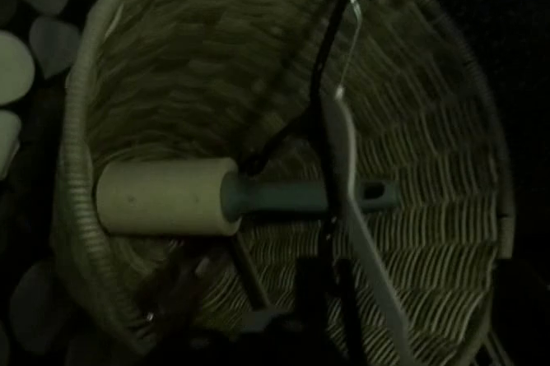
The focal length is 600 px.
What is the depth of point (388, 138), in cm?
45.4
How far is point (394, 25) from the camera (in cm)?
39.8
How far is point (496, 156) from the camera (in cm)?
39.5
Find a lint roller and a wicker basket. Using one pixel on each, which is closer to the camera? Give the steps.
Lint roller: pixel (190, 196), depth ≈ 46.1 cm
Wicker basket: pixel (208, 15), depth ≈ 38.2 cm
Compare the depths: 38.2 < 46.1
Closer: wicker basket
